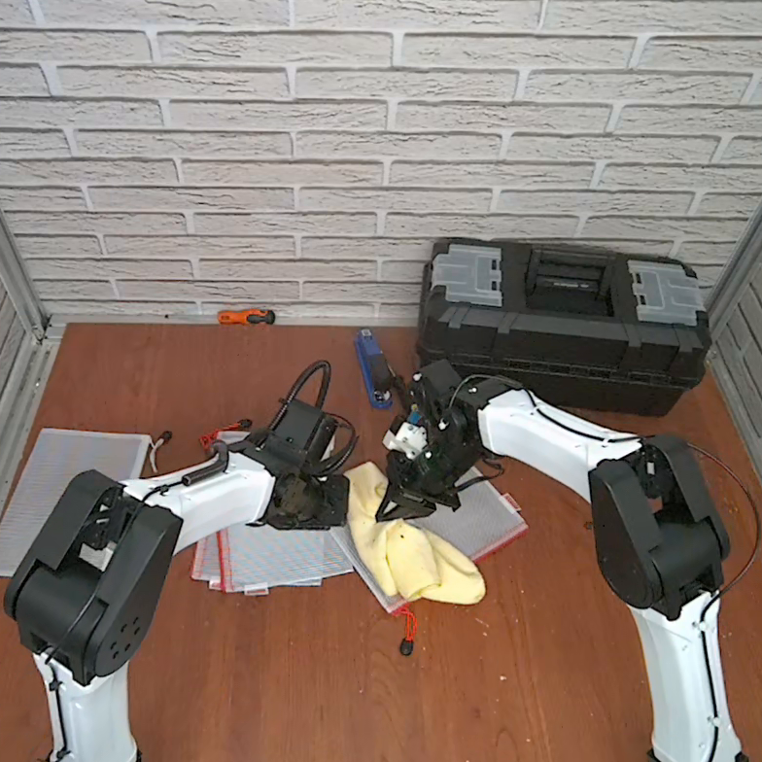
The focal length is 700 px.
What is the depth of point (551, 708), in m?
0.84
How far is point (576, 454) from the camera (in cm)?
63.1
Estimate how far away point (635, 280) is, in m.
1.04
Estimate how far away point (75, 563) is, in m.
0.52
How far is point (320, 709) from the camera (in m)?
0.83
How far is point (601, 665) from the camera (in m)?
0.87
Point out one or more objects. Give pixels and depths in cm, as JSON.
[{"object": "orange black utility knife", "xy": [226, 314], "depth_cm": 124.3}, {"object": "blue tool", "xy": [381, 375], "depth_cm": 108.1}]
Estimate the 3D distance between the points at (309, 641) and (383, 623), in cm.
9.7
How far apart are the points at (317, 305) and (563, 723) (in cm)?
74.6
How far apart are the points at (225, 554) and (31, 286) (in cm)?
59.8
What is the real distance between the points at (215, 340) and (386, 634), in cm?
57.4
